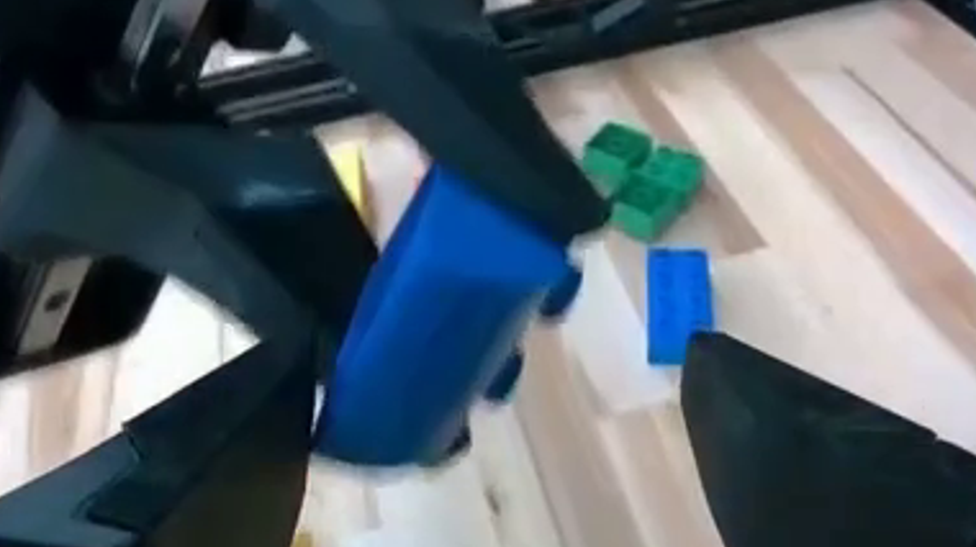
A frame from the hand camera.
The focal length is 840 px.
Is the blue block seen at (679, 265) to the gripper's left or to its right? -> right
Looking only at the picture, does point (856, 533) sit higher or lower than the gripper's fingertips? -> lower
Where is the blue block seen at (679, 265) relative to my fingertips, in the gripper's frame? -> right 12.3 cm / down 11.9 cm / forward 31.1 cm
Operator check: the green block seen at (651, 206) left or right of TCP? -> right
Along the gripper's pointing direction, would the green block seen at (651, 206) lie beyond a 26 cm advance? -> yes
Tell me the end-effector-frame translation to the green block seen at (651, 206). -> right 11.8 cm / down 10.2 cm / forward 35.7 cm
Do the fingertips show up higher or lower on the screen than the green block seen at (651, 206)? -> lower
